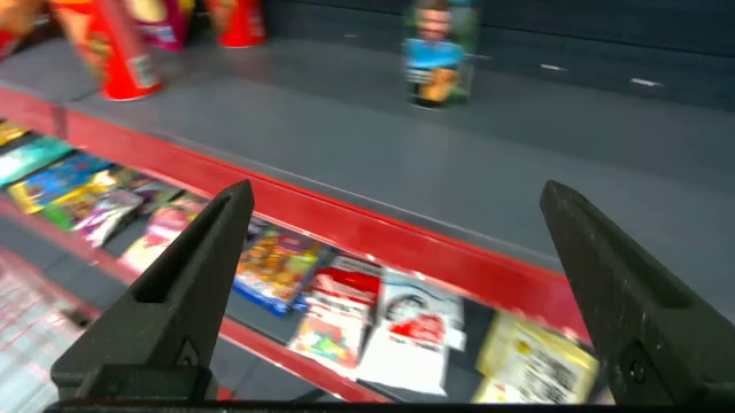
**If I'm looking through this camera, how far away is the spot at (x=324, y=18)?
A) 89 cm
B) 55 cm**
B)

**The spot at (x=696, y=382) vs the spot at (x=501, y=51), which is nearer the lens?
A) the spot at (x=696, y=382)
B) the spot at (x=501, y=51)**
A)

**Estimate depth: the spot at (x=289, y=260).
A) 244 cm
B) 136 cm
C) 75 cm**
C)

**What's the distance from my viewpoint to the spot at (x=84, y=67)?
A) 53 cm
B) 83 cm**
A)

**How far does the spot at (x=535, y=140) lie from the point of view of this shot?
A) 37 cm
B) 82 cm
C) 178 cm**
A)

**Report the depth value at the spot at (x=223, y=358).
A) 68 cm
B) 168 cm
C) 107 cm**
C)

